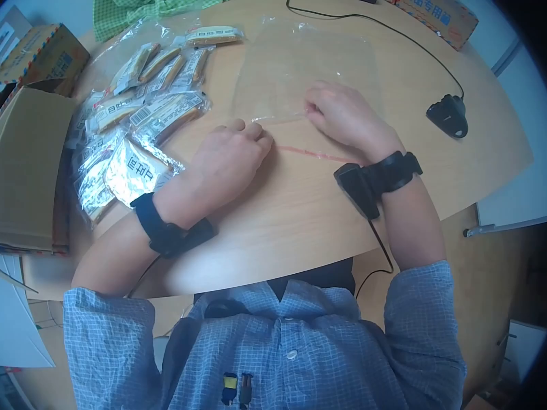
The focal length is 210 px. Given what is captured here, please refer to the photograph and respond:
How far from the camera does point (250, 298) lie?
0.322 m

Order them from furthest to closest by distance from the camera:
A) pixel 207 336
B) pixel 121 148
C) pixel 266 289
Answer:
pixel 266 289 > pixel 121 148 > pixel 207 336

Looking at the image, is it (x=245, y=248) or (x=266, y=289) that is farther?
(x=266, y=289)

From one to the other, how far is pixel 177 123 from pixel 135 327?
0.279 metres

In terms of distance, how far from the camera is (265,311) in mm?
299

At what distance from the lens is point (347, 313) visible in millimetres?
333

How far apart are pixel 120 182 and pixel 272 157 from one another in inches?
8.91

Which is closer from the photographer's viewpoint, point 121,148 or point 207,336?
point 207,336

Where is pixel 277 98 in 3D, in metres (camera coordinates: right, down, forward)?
(0.011, -0.163, 0.295)

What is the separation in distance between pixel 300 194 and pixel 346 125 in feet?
0.342

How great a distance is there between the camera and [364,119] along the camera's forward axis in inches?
7.91

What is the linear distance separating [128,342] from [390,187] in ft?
1.022

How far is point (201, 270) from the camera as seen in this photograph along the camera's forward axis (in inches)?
9.96

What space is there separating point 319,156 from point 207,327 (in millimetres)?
261

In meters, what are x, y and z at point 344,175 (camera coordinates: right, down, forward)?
(0.081, -0.033, 0.226)

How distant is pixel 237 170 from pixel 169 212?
0.078 m

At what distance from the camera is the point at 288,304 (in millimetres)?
309

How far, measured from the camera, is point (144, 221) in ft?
0.563

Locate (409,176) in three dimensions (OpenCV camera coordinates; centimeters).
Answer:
(15.1, -3.2, 19.6)

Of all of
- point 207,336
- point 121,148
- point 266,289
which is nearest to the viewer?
point 207,336

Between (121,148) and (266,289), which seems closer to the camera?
(121,148)

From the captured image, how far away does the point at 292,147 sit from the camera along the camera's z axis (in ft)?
0.921

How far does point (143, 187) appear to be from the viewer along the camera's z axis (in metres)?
0.252
